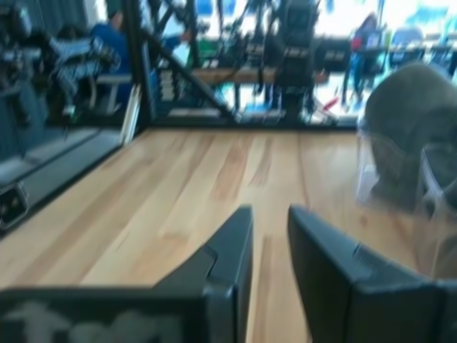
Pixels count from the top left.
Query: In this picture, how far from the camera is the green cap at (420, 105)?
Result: It's 16.6 in away.
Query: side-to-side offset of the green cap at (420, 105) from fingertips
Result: Roughly 8.9 in right.
